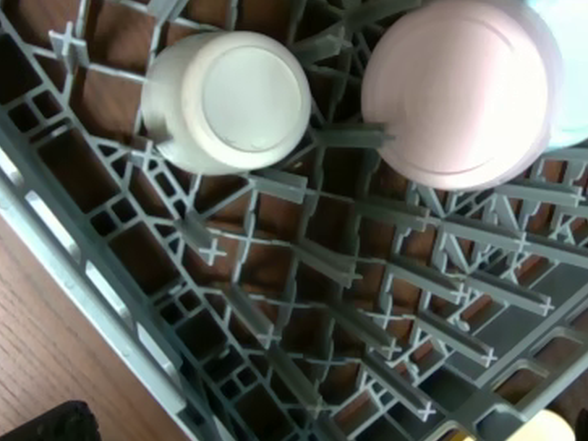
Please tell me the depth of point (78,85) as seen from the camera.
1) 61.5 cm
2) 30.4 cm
2
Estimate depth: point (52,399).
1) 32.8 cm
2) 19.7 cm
1
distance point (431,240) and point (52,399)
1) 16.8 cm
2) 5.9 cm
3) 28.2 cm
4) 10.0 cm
3
